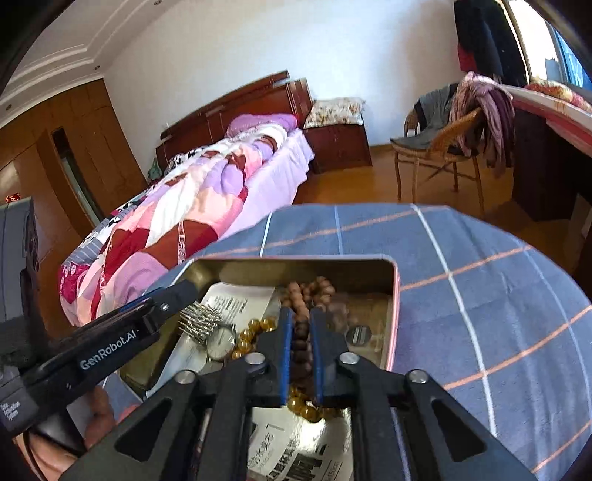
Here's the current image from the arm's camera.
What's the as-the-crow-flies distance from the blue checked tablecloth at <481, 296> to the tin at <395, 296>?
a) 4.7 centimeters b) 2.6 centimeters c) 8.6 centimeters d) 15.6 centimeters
c
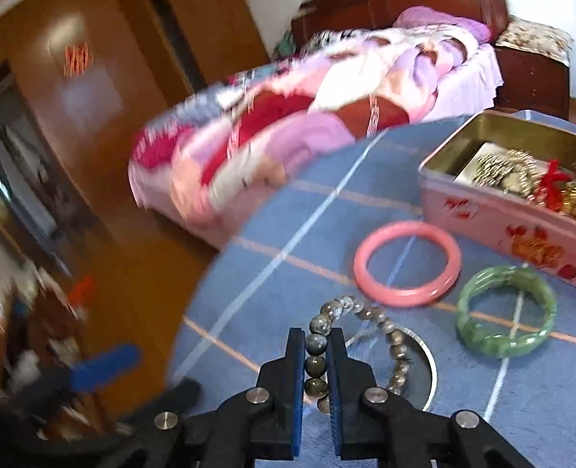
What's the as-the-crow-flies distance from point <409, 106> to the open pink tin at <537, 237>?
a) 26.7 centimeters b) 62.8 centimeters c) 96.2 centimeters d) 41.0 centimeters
b
